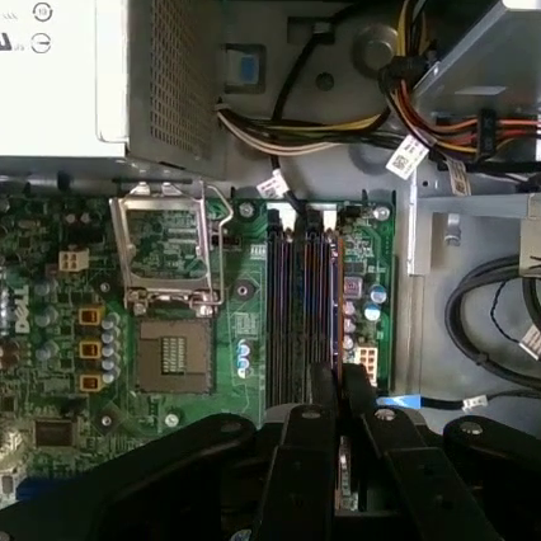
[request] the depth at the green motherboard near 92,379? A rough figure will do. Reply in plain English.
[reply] Approximately 11 inches.
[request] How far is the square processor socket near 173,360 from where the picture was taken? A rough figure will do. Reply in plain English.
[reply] I'd say 11 inches.
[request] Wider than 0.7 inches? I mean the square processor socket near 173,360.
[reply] yes
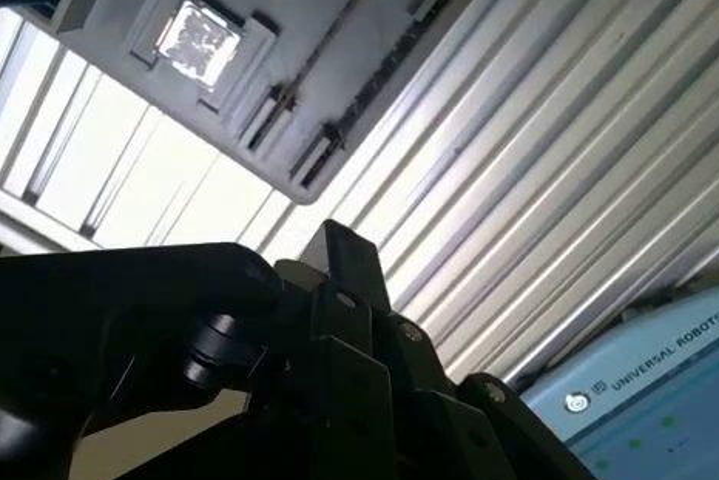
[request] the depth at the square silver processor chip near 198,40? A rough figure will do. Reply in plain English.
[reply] Approximately 13 inches.
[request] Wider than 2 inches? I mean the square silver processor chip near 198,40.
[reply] no
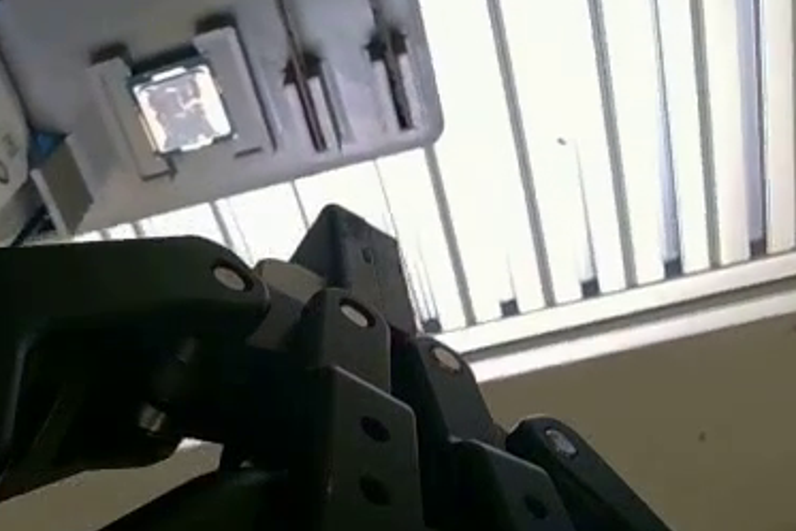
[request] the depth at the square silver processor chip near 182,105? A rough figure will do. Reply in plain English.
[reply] Approximately 14 inches.
